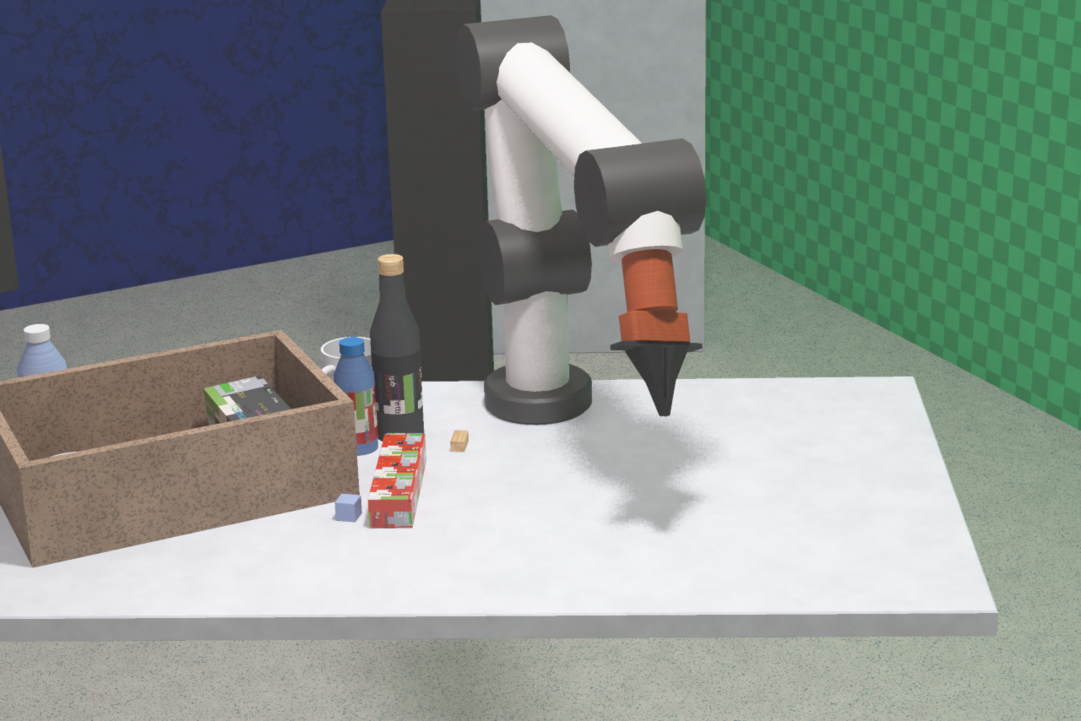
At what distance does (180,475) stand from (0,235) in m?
0.572

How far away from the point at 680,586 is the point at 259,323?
358.5 centimetres

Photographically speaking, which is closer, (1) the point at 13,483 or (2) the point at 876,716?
(1) the point at 13,483

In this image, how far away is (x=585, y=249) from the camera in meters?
2.500

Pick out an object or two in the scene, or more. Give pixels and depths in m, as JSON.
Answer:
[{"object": "bottle", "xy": [395, 355], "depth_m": 2.461}]

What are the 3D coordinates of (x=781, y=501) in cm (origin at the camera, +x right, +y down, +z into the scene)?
(27.6, 16.1, 233.1)

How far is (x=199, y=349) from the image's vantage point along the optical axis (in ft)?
8.174

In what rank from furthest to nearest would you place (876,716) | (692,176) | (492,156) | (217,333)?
(217,333)
(876,716)
(492,156)
(692,176)

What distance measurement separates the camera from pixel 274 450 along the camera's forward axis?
90.65 inches

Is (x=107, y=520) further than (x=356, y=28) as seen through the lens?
No

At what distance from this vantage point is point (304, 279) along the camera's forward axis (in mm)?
5929

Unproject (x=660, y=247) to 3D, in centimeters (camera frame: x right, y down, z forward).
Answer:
(12.8, -12.1, 218.6)

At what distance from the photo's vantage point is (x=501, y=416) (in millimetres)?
2560

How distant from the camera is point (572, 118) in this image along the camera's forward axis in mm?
2300

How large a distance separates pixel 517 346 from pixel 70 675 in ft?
5.560

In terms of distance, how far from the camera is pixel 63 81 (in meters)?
5.615

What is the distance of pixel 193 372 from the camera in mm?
2498

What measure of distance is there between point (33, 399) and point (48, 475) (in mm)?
250
